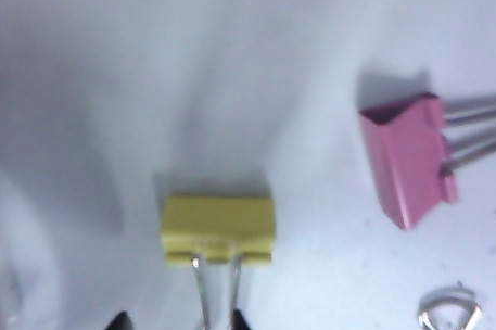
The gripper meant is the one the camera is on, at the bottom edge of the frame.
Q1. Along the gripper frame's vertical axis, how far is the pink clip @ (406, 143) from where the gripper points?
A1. up by 2.2 cm

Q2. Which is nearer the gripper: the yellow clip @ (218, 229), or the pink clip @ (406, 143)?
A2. yellow clip

